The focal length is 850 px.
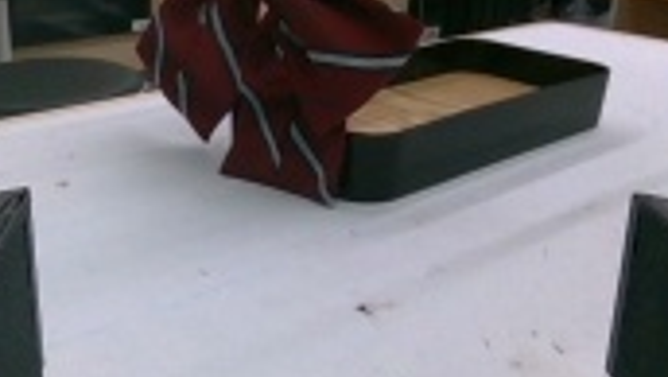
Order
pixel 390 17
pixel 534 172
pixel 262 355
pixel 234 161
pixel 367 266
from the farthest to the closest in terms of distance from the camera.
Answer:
pixel 534 172 > pixel 234 161 > pixel 390 17 > pixel 367 266 > pixel 262 355

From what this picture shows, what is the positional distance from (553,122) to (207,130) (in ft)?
0.576

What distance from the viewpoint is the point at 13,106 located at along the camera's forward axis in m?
1.182

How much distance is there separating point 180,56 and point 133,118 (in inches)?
3.06

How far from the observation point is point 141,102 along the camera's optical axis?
18.46 inches

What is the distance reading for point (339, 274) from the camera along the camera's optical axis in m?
0.296

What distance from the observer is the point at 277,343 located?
0.823 ft

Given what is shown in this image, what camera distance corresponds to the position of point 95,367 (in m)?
0.232

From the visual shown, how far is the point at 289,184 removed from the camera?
35.9 cm

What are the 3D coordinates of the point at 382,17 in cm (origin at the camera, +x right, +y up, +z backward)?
(1.8, 6.6, -33.1)

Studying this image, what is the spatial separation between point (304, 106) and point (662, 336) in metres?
0.251

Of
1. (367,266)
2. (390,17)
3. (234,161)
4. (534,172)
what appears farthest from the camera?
(534,172)

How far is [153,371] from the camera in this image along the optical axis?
233mm

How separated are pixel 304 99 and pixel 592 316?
13.6 cm

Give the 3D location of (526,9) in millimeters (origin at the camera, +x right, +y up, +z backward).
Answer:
(756, 715, -3493)

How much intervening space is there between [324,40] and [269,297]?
108mm

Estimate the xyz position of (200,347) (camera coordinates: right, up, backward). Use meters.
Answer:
(-0.040, -0.047, -0.246)

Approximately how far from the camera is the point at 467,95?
48.7 centimetres

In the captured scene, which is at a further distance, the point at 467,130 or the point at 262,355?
the point at 467,130

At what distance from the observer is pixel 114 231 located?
0.315 m

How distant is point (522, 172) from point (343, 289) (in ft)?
0.492

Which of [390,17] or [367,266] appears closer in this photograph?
[367,266]
